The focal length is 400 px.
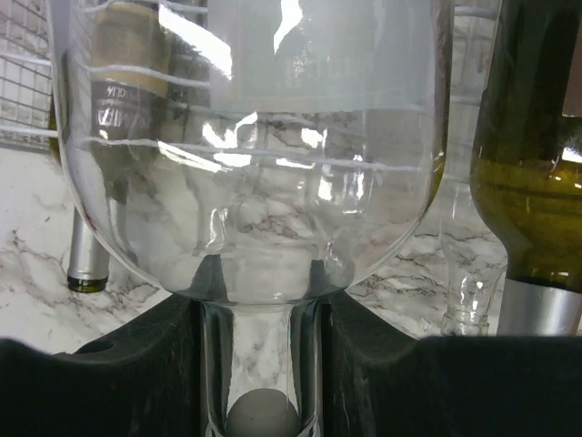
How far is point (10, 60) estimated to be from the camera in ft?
1.129

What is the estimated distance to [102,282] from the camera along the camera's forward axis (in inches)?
11.41

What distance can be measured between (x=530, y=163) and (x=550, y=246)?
34mm

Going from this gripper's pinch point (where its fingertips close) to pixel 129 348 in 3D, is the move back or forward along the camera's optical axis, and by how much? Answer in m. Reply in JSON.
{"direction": "back", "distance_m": 0.078}

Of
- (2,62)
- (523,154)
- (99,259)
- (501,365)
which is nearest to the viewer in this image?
(501,365)

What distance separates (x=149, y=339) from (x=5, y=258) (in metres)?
0.357

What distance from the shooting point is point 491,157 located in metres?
0.165

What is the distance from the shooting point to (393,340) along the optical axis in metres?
0.077

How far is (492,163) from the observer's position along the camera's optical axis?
6.50 inches

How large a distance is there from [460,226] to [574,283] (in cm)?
15.4

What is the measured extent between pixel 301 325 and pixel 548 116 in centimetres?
11.7

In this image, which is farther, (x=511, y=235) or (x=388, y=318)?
(x=388, y=318)

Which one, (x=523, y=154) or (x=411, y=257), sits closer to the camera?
(x=523, y=154)

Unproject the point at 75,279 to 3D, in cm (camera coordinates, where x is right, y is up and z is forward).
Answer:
(-15.6, -4.5, 28.1)

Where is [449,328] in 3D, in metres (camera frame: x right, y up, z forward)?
(0.125, -0.086, 0.311)

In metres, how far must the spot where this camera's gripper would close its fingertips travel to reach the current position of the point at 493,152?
0.105

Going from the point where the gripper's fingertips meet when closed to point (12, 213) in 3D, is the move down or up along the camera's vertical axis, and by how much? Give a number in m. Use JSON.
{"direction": "up", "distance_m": 0.024}

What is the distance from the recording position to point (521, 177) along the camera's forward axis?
0.154m

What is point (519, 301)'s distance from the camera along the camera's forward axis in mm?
166

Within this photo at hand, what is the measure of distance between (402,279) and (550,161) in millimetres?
183

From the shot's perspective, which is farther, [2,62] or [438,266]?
[2,62]

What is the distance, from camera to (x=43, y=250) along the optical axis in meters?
0.346

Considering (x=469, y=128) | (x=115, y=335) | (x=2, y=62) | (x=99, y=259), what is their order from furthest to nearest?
(x=2, y=62) > (x=469, y=128) > (x=99, y=259) > (x=115, y=335)

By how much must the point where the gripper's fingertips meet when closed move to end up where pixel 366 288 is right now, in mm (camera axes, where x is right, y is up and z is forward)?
(70, -36, 168)

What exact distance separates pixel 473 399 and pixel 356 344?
43 millimetres

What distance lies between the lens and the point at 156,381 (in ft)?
0.221

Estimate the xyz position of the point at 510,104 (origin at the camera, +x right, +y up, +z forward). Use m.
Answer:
(0.087, 0.045, 0.158)
